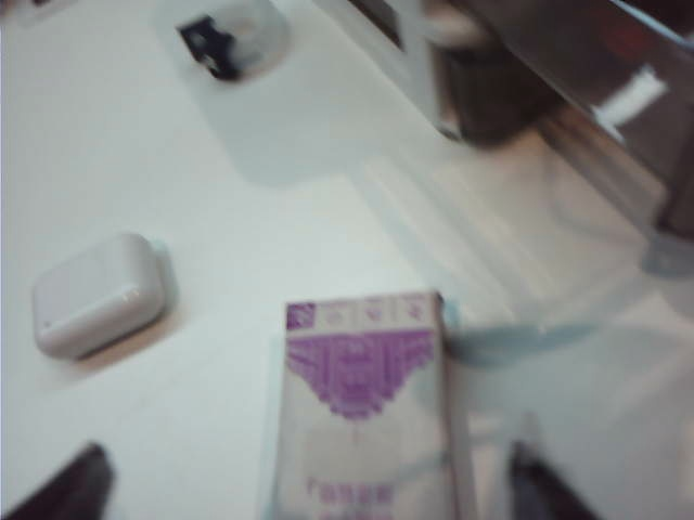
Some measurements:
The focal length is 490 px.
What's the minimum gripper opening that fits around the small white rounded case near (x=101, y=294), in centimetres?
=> 4.1
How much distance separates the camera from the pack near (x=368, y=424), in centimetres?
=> 14.1
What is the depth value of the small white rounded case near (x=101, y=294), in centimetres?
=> 19.9
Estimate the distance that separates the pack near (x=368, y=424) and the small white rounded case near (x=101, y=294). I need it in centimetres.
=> 12.5
